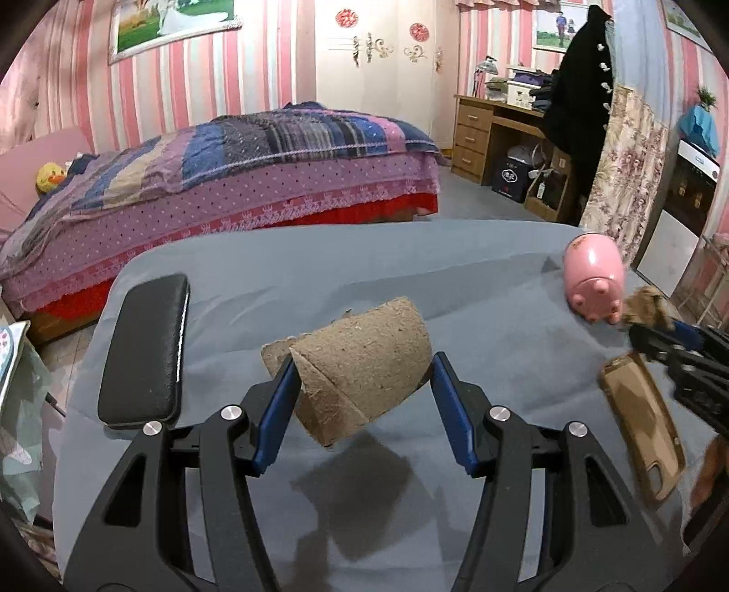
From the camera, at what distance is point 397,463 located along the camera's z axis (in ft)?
0.461

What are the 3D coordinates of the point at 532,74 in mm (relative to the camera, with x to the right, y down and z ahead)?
(1332, -1703, 1430)

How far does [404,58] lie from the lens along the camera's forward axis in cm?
194.3

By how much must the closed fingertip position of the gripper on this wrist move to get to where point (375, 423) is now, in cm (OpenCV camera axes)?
(0.7, 4.8, 3.0)

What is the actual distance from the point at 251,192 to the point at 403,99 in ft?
7.045

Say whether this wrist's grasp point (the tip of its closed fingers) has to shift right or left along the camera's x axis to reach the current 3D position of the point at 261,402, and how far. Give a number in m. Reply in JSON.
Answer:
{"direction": "left", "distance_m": 0.032}

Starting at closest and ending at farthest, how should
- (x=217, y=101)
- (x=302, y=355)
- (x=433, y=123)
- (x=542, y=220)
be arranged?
1. (x=302, y=355)
2. (x=542, y=220)
3. (x=217, y=101)
4. (x=433, y=123)

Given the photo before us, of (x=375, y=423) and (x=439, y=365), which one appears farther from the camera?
(x=375, y=423)

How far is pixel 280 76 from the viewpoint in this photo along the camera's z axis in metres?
2.083

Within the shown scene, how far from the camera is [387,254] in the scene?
0.279 metres

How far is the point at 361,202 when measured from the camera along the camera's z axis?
1.082 metres

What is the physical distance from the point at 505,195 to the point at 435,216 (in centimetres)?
86.0

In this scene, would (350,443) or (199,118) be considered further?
(199,118)

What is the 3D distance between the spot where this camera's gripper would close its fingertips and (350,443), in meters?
0.060

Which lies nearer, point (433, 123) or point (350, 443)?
point (350, 443)

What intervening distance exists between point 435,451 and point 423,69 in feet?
9.889

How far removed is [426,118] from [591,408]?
2.962 meters

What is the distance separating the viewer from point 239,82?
194.0 centimetres

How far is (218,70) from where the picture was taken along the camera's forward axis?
1747 mm

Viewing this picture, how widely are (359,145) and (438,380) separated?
100.7 centimetres

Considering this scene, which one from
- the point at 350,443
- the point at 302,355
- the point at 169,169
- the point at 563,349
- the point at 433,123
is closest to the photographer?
the point at 302,355

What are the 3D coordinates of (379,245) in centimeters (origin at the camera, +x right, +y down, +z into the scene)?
(1.6, -4.6, 29.3)

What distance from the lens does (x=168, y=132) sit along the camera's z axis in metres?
1.863

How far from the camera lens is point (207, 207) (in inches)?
31.62

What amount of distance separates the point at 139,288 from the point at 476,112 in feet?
7.936

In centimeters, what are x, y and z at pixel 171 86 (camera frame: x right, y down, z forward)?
(-177.9, -186.7, 160.0)

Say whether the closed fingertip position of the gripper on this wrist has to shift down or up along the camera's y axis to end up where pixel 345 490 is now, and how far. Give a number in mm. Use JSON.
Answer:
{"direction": "down", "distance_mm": 77}
